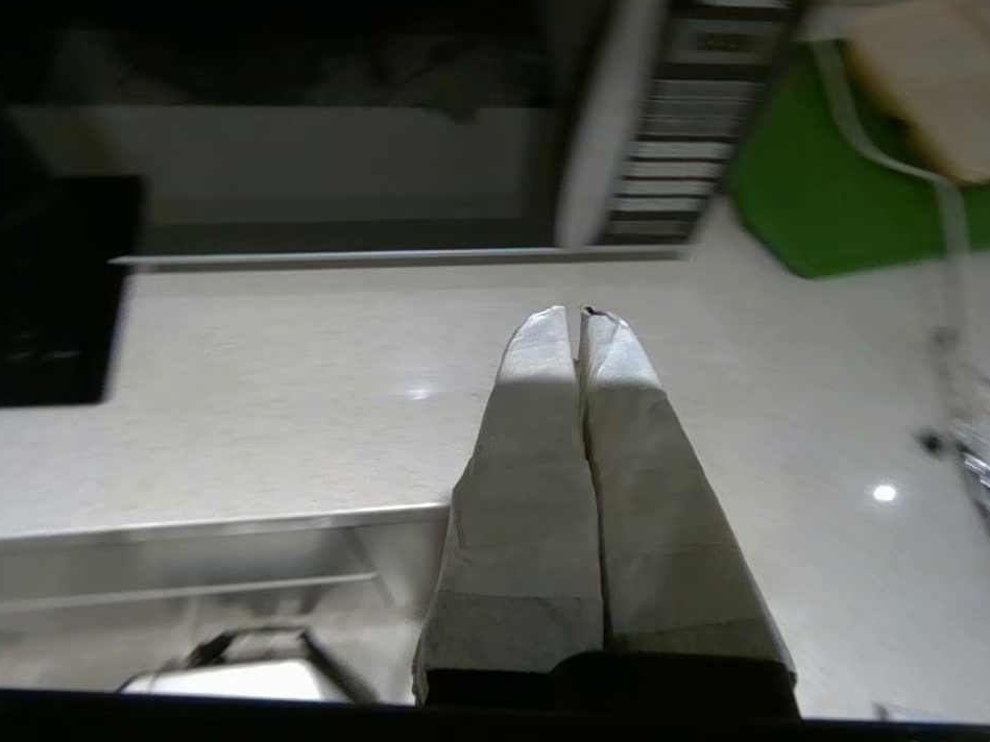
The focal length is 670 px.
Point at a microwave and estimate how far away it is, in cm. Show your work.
Pixel: (359, 123)
Endpoints: (17, 127), (747, 127)
Size in the image = 747 - 17 = 730 px
Physical size ≈ 47.8 cm
Distance = focal length * physical size / size in the image = 670 * 47.8 / 730 = 43.9 cm
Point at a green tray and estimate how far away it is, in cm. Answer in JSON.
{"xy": [836, 212], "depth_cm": 66.6}
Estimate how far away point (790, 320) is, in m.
0.604
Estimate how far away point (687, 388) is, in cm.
56.0
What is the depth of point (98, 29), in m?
0.368
